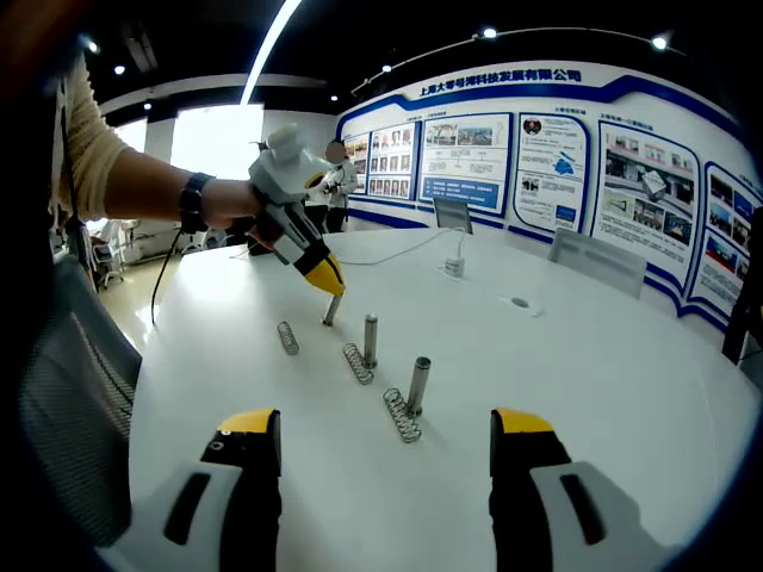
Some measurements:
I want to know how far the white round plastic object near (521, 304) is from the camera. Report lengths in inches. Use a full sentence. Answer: In this image, the depth of the white round plastic object near (521, 304) is roughly 17.0 in.
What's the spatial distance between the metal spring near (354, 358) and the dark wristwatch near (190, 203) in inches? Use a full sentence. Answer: Measured point to point, the metal spring near (354, 358) and the dark wristwatch near (190, 203) are 9.9 in apart.
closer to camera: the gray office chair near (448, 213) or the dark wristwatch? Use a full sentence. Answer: Weighing the gray office chair near (448, 213) against the dark wristwatch for camera distance, the nearer is the dark wristwatch.
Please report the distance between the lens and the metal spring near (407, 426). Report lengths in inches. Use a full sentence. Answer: The image puts the metal spring near (407, 426) at a depth of 7.0 in.
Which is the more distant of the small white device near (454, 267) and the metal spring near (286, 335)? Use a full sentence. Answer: Comparing the small white device near (454, 267) with the metal spring near (286, 335), the object at greater depth is the small white device.
